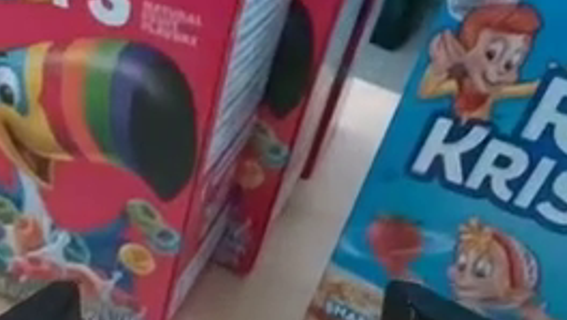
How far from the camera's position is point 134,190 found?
141mm

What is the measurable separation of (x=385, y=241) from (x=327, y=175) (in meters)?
0.11

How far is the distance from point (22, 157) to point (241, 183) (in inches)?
2.38

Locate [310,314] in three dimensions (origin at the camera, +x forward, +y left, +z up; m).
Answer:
(0.157, -0.005, -0.035)

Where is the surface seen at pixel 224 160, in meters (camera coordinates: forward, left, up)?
(0.152, 0.013, 0.000)

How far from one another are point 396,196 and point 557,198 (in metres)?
0.03

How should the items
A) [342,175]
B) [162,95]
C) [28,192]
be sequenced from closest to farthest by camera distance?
1. [162,95]
2. [28,192]
3. [342,175]

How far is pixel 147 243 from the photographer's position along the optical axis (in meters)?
0.15

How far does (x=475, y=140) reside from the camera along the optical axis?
0.12 metres

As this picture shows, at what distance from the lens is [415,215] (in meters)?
0.13

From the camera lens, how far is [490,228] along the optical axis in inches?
5.08

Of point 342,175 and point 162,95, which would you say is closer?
point 162,95

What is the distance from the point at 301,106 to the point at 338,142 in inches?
4.04

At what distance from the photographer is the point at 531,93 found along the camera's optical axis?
0.383 ft

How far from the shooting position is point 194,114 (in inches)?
5.00

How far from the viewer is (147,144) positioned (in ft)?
0.44

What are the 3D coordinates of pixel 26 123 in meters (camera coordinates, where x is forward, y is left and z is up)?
(0.141, 0.054, 0.008)

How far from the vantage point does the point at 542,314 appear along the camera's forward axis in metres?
0.13

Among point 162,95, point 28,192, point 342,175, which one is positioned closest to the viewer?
point 162,95
